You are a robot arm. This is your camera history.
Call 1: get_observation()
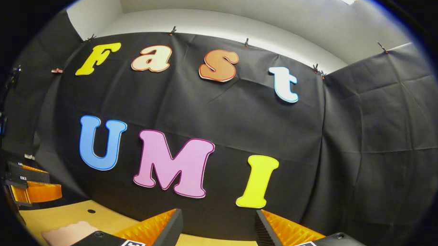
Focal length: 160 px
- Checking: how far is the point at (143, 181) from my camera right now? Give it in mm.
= 603
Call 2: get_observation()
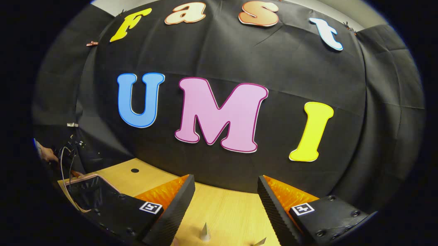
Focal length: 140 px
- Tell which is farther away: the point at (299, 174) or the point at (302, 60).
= point at (299, 174)
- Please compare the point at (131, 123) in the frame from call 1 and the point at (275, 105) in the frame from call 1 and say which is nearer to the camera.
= point at (131, 123) in the frame from call 1
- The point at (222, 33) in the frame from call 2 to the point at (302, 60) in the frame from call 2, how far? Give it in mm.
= 373
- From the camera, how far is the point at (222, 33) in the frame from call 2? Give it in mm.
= 453
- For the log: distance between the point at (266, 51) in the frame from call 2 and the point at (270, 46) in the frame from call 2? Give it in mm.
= 34
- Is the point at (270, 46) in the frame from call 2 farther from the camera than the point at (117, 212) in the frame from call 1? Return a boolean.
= False
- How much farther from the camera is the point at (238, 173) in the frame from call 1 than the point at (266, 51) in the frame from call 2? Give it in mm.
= 212
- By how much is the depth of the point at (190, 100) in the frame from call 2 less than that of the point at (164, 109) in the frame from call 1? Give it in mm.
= 166
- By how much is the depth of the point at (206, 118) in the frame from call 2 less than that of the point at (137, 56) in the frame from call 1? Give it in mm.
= 204
